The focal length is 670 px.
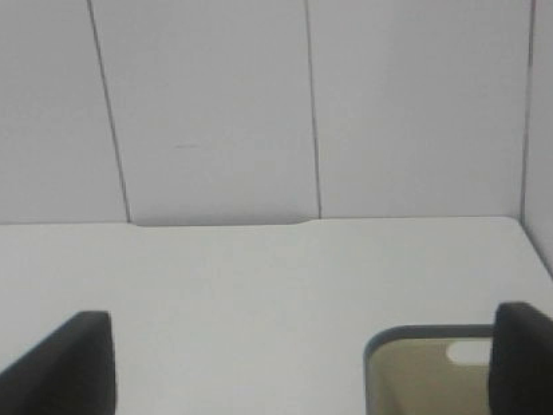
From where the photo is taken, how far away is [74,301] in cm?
102.0

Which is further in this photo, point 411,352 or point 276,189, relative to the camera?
point 276,189

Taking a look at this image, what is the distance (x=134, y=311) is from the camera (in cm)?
98.6

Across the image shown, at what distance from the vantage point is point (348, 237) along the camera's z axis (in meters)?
1.149

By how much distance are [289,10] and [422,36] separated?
0.207m

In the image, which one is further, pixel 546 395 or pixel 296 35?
pixel 296 35

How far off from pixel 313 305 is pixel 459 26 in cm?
47.3

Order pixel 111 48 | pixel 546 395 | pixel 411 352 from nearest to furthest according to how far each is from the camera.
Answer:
pixel 546 395, pixel 411 352, pixel 111 48

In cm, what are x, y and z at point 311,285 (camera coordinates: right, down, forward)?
(5.3, 11.9, 102.0)

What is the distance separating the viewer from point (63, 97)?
1.123 meters

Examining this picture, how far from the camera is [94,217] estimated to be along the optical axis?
1.229 metres

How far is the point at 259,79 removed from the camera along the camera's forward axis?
1.068 m

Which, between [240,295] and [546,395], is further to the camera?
[240,295]

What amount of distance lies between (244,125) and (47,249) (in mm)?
401

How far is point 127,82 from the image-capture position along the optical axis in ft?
3.590

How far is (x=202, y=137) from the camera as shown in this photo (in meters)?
1.127

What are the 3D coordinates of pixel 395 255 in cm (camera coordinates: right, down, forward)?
(19.4, 7.7, 108.5)

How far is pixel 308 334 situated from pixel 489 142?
0.445 m

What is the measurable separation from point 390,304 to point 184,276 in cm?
32.7

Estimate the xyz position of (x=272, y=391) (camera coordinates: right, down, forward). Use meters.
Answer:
(-0.004, 0.219, 0.811)

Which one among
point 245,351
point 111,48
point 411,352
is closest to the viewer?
point 411,352

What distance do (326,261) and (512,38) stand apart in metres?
0.449

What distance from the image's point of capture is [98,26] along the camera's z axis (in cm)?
105.6
